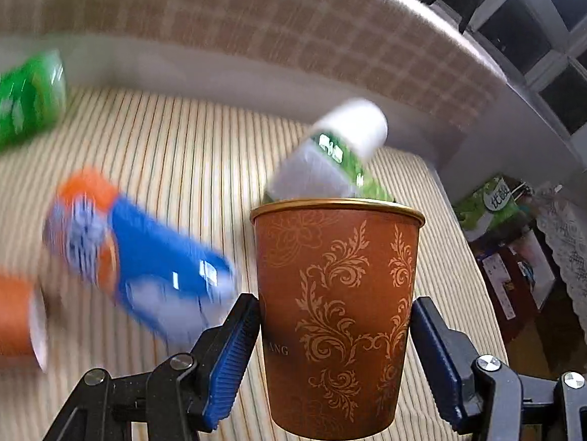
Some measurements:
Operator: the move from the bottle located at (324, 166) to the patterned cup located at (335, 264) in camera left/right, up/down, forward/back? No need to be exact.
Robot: Right by 0 in; down by 2 in; back by 6 in.
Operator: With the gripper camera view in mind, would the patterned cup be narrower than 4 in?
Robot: Yes.
